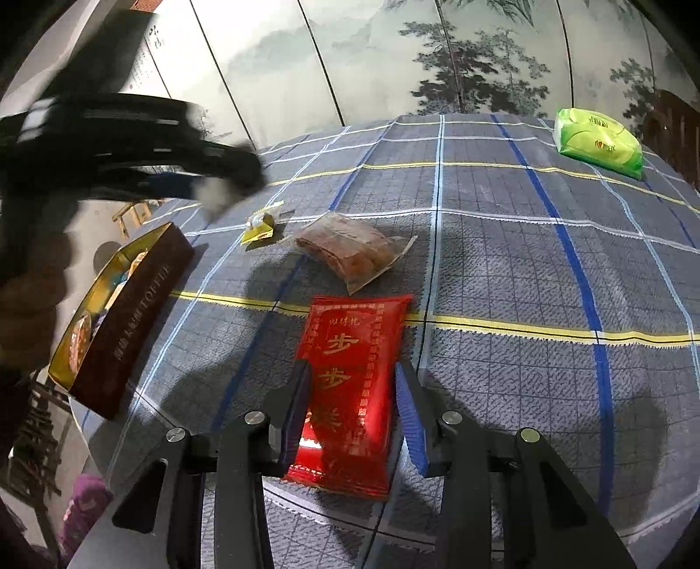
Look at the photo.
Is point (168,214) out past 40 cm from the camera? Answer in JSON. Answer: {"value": true}
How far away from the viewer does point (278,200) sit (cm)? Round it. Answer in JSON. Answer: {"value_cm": 32}
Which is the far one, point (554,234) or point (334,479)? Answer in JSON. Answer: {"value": "point (554,234)"}
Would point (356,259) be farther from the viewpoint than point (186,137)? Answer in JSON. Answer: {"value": true}
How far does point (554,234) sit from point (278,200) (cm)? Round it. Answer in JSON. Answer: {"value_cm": 31}
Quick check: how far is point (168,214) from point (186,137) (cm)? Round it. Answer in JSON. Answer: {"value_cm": 58}
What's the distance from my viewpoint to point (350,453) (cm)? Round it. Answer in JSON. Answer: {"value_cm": 10}
